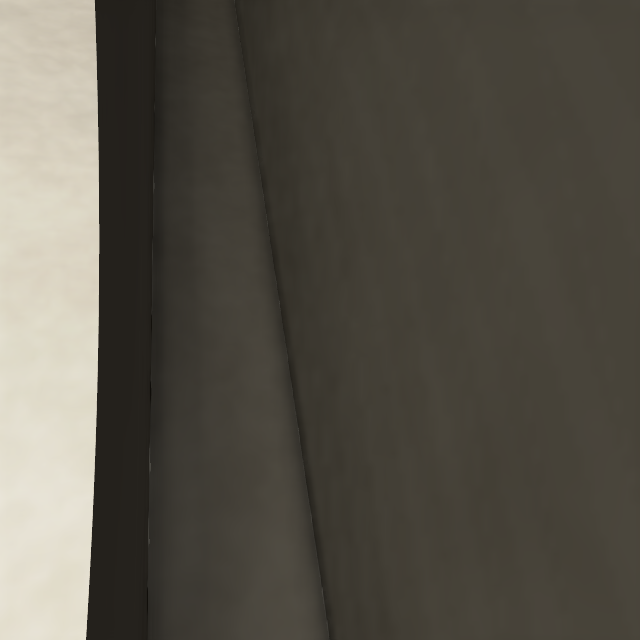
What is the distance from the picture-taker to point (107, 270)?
22mm

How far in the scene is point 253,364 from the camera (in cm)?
97.0

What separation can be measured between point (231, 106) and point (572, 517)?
4.423ft

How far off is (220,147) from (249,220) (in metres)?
0.252

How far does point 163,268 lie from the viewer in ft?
3.416

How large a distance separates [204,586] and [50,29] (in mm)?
1434

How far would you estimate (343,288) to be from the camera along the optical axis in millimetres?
713

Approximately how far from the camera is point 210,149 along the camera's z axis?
1283 mm

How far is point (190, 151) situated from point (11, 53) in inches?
20.44

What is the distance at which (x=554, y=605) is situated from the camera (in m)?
0.335

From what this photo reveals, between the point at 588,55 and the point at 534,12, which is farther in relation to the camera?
the point at 534,12

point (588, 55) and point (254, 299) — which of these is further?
point (254, 299)

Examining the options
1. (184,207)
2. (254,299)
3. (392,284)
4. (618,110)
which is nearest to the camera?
(618,110)

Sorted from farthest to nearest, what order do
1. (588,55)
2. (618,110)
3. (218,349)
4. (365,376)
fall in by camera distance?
(218,349), (365,376), (588,55), (618,110)

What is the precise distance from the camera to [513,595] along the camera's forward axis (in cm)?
37.3

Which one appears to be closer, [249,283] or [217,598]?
[217,598]

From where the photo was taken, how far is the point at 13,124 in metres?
1.158

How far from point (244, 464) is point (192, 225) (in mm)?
538

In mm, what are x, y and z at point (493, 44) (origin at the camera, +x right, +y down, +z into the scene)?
(134, -213, 403)

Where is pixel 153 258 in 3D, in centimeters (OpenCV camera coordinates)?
(-33.5, -12.4, 104.9)

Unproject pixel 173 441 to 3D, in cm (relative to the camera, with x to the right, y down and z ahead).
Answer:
(-23.9, 19.8, 84.9)

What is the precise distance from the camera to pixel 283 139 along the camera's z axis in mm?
1056

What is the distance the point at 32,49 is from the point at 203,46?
0.457 metres
